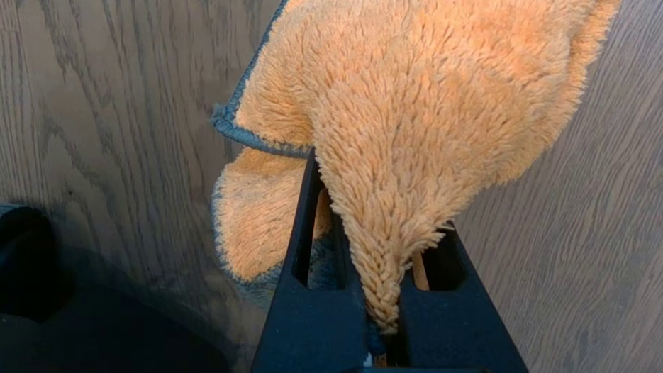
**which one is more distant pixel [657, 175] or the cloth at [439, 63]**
pixel [657, 175]

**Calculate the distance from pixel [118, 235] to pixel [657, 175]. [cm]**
approximately 54.5 centimetres

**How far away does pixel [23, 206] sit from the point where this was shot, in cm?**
approximately 44.5 centimetres

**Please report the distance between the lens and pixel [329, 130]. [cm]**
approximately 9.3 centimetres

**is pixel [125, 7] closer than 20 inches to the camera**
yes

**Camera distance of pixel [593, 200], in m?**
approximately 0.436 metres

